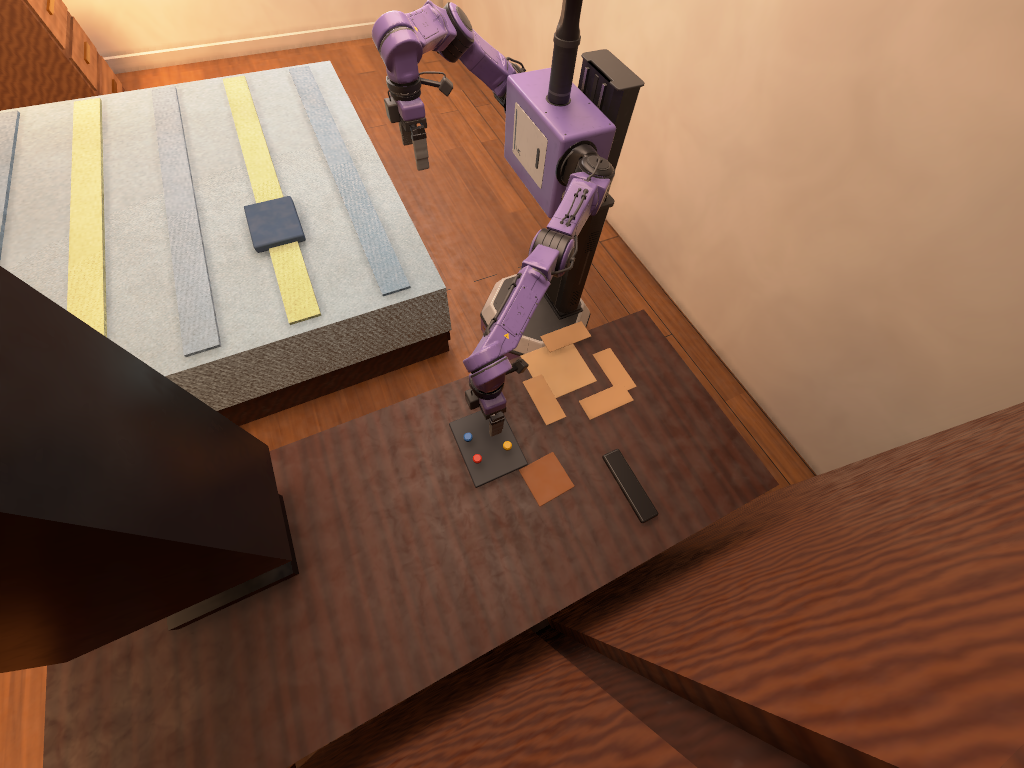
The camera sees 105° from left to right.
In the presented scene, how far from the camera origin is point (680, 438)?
1.028m

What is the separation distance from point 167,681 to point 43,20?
3495mm

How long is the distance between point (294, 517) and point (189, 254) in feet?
4.177

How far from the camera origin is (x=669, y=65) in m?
1.735

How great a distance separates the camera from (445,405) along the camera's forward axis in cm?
103.5

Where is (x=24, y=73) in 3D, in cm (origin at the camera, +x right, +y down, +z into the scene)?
(-279.1, -177.8, 225.3)

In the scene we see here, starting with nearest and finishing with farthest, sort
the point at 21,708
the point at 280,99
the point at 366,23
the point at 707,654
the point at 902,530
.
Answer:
the point at 707,654, the point at 902,530, the point at 21,708, the point at 280,99, the point at 366,23

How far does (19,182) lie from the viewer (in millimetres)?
1670

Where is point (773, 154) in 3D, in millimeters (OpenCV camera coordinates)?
(981, -861, 1477)

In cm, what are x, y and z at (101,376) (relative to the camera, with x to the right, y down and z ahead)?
(-41.7, -0.8, 39.9)

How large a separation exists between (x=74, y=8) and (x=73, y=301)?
10.012ft

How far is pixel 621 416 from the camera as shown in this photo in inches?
41.29

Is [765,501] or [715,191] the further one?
[715,191]

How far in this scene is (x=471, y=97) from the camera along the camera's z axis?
10.259 feet

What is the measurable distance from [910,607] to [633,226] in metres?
2.319

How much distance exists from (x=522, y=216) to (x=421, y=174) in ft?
2.527

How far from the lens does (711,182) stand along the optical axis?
1.755 meters

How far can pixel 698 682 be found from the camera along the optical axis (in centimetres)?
40.0

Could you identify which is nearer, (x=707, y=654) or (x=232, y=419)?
(x=707, y=654)

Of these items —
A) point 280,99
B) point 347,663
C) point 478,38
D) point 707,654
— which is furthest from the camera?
point 280,99

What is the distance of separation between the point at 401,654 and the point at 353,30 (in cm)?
459.1

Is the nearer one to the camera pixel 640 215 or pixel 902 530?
pixel 902 530

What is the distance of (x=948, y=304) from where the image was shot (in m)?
1.180
